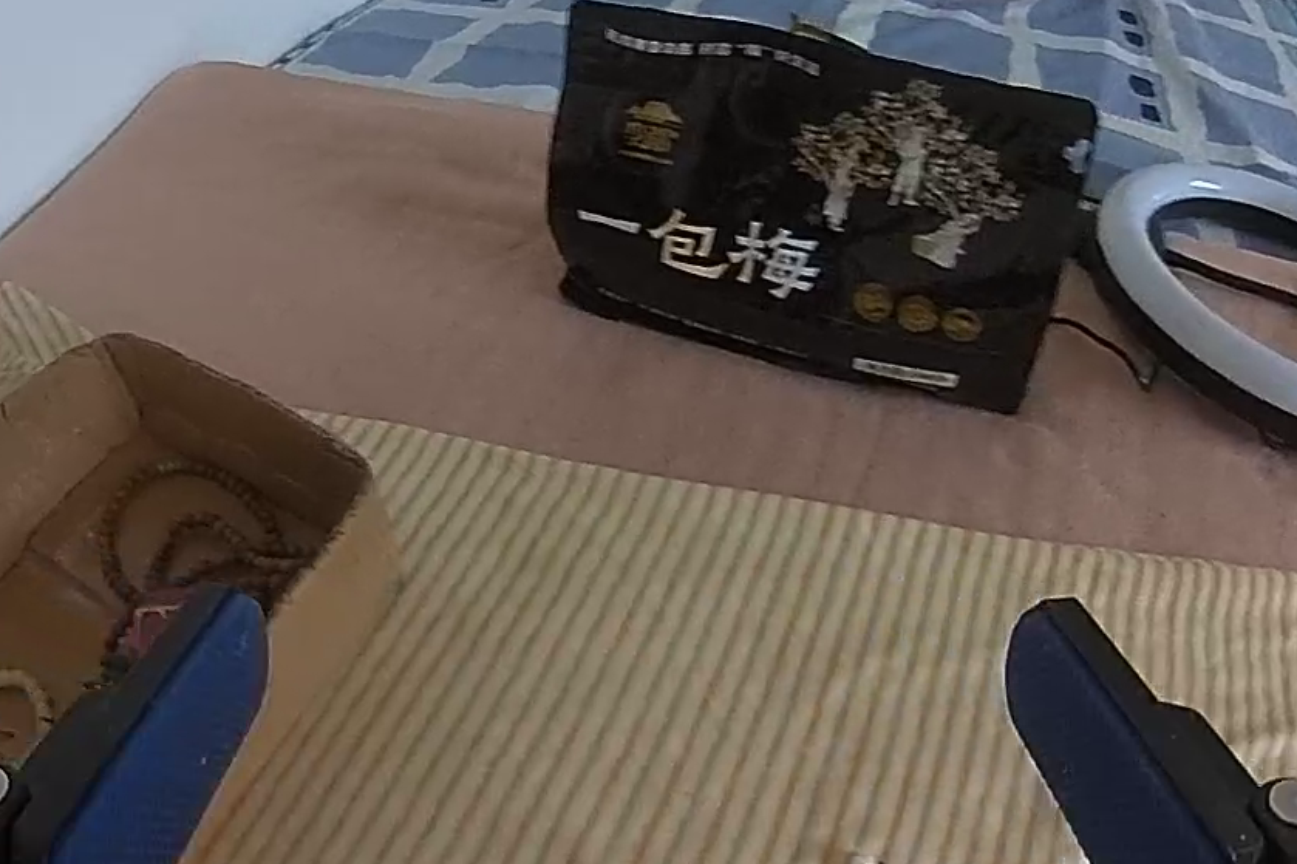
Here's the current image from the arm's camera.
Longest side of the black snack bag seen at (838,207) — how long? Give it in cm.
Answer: 23.1 cm.
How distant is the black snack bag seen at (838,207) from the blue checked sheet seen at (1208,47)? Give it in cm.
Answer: 64.4 cm.
